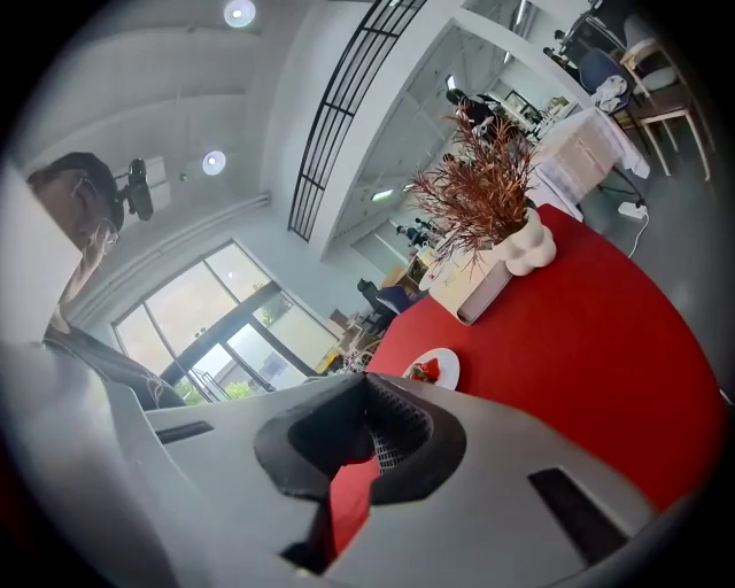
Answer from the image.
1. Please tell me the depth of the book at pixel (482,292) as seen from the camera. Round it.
approx. 0.3 meters
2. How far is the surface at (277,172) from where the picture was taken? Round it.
approx. 3.3 meters
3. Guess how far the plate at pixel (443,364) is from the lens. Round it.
approx. 0.3 meters
